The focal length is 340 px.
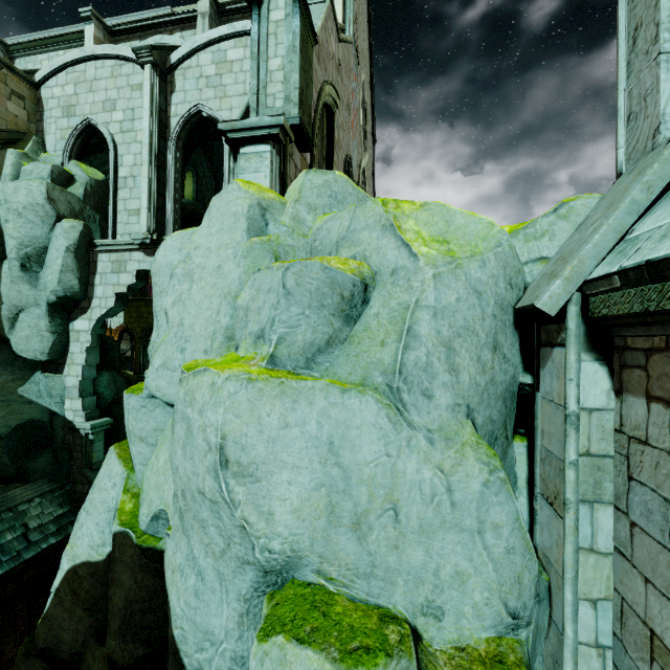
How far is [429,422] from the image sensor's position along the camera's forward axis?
2982 millimetres

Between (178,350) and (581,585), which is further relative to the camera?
(178,350)

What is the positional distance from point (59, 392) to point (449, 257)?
14466 millimetres

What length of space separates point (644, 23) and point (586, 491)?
4.32 meters

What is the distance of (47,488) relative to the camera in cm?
1182

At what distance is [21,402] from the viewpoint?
11.6m

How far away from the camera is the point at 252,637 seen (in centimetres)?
280

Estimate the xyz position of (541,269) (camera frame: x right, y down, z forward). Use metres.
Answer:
(2.25, -0.71, 3.65)

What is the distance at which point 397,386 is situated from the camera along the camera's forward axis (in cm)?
290

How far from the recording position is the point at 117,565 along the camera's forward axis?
4.83 m

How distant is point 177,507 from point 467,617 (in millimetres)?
2908

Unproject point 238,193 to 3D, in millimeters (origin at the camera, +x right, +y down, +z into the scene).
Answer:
(-1476, -2162, 5105)

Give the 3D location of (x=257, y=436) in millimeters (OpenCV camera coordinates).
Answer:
(-632, 819, 2715)

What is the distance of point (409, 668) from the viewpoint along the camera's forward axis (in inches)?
81.7

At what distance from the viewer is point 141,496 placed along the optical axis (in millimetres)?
5090

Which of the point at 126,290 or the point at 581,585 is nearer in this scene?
the point at 581,585

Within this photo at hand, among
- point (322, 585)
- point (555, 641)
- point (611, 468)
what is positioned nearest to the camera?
point (322, 585)

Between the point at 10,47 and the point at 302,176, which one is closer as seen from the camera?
the point at 302,176

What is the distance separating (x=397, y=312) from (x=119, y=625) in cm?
573

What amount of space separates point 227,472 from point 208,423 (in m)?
0.43

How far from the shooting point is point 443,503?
2.80 meters

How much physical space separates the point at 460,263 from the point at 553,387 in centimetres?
148

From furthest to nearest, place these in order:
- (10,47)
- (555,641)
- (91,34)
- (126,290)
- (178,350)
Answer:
(10,47) → (91,34) → (126,290) → (178,350) → (555,641)
